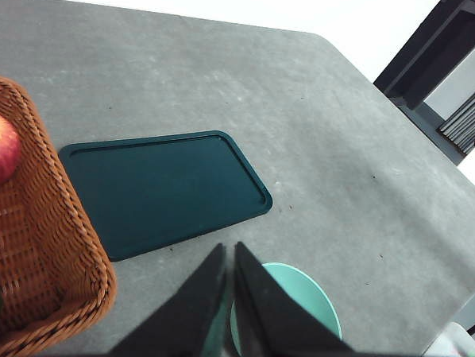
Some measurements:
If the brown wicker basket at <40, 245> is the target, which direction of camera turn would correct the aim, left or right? Left.
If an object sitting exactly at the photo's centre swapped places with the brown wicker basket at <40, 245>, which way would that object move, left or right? Left.
